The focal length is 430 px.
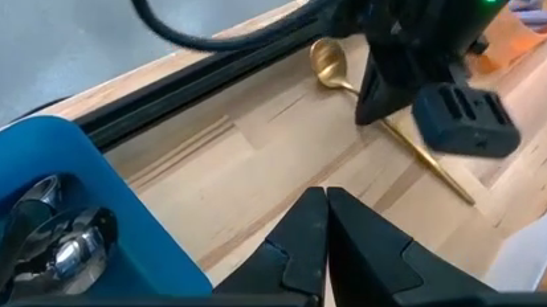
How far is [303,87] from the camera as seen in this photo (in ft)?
1.096

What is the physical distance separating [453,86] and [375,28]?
0.176ft

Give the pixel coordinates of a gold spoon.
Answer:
(392, 121)

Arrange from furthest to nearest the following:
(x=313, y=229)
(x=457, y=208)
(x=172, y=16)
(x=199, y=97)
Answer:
(x=172, y=16)
(x=457, y=208)
(x=199, y=97)
(x=313, y=229)

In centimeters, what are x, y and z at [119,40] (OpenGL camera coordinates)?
(-47.8, 35.4, -133.7)

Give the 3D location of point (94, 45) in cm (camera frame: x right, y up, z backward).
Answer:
(-54.3, 32.9, -130.7)

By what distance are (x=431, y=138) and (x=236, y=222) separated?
12.9 cm

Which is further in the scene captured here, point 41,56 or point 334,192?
point 41,56

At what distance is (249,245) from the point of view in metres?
0.268

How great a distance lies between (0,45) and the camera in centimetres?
122.1

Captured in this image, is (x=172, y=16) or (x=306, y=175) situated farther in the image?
(x=172, y=16)

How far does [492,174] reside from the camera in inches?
13.83

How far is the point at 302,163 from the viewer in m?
0.304

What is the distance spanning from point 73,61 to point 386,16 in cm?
124.2

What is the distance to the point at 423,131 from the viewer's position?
216mm

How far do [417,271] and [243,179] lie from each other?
8.91 inches

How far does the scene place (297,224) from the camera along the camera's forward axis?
82mm

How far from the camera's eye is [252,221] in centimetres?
27.4
